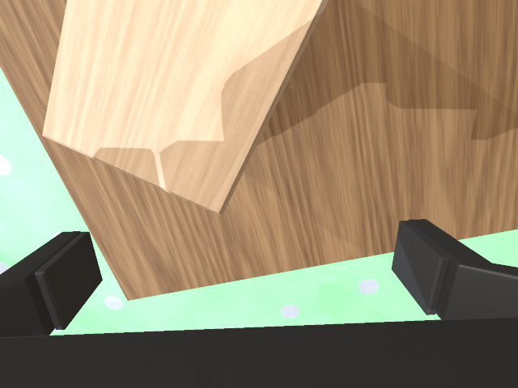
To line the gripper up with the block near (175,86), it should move 1cm to the left and 5cm up.
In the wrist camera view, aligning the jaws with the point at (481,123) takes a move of 11cm to the right and 3cm up.
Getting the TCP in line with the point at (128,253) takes 7cm to the left and 4cm down.
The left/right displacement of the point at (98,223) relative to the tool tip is 8cm to the left.
